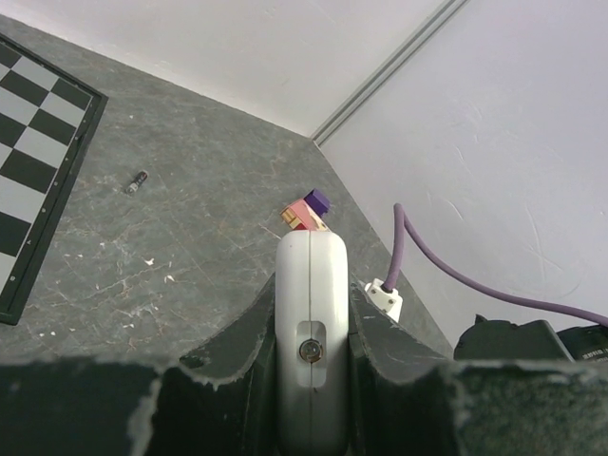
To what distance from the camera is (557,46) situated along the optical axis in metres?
0.765

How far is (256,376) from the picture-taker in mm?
77

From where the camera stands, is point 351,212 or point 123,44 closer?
point 123,44

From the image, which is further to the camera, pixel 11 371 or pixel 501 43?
pixel 501 43

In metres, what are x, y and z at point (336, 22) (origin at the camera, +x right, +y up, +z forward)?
(0.063, 0.396, 0.786)

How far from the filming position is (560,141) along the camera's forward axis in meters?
0.756

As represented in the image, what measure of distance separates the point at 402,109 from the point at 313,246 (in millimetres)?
919

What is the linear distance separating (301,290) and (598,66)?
88.9 cm

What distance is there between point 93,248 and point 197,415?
14.47 inches

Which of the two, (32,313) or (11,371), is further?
(32,313)

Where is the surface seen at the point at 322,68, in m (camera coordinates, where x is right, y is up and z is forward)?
(0.040, 0.338, 0.871)

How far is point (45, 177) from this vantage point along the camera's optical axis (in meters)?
0.356

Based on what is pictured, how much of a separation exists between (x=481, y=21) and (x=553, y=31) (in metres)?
0.145

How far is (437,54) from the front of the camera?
35.41 inches

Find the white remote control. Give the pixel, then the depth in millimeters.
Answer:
(313,261), 91 millimeters

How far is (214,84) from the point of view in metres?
0.760

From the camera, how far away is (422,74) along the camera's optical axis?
91.6 centimetres

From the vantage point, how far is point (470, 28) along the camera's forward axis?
86.0 centimetres
